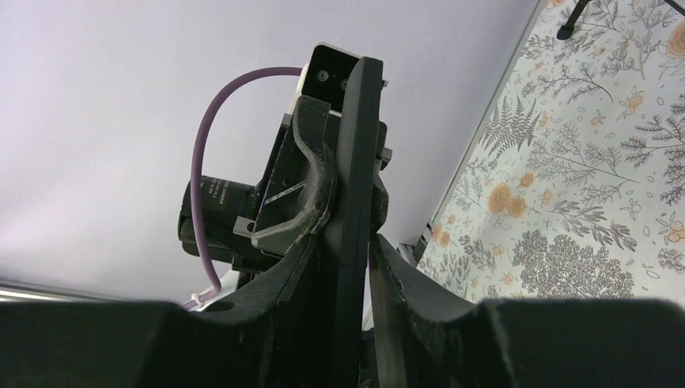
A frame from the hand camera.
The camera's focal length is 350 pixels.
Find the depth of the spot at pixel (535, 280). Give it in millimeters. 414 millimeters
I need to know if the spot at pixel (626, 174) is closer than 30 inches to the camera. Yes
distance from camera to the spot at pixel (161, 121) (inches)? 24.2 inches
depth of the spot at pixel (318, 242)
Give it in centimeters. 14.1 centimeters
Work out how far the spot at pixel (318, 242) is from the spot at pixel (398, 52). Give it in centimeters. 55.7 centimeters
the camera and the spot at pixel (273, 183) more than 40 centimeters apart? No
